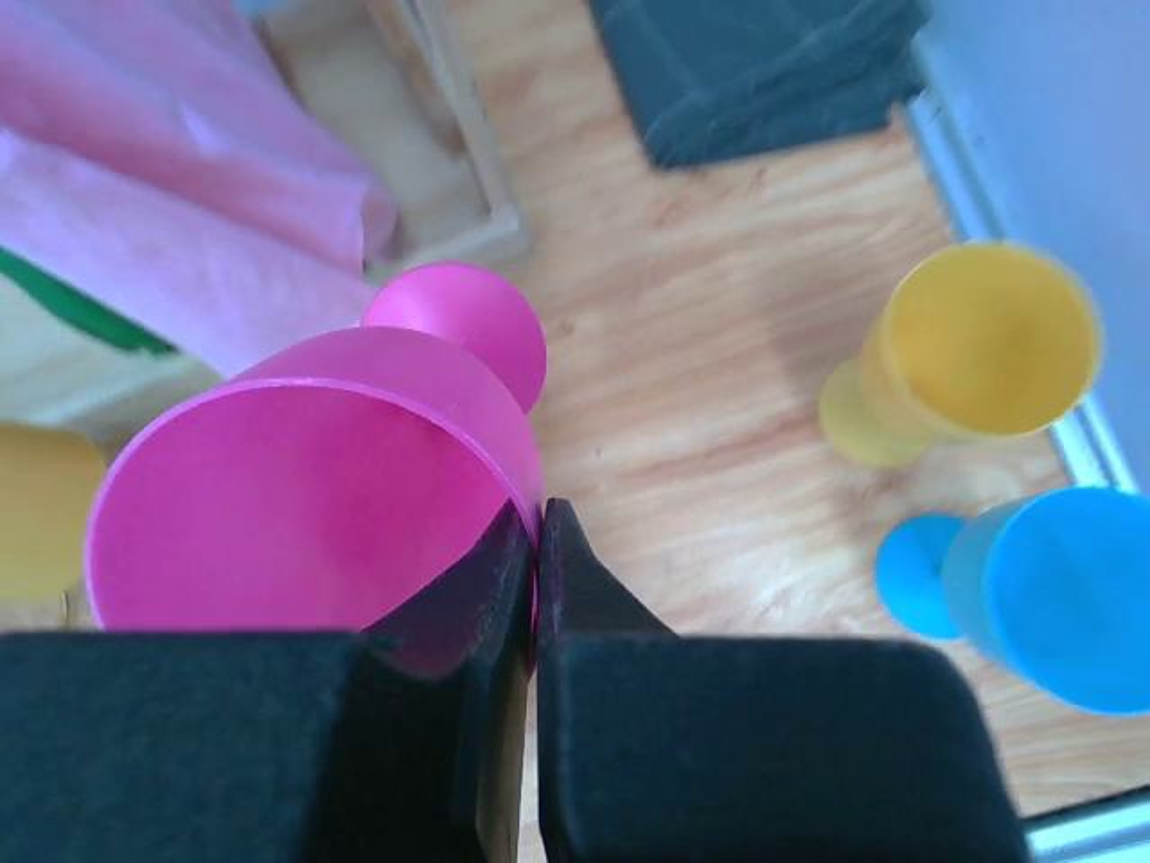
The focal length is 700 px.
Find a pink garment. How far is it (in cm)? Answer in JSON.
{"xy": [254, 261], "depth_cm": 26.9}
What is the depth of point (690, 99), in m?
0.476
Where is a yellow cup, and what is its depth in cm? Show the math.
Pixel: (49, 468)
Opposite edges: (52, 430), (52, 597)
Apparent size = 597 - 430 = 167 px
Physical size ≈ 7.6 cm
Distance = focal length × physical size / apparent size = 700 × 7.6 / 167 = 31.9 cm
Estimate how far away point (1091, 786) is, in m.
0.396
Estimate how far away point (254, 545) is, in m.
0.156
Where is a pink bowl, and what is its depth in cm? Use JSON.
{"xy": [300, 495], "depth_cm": 17.0}
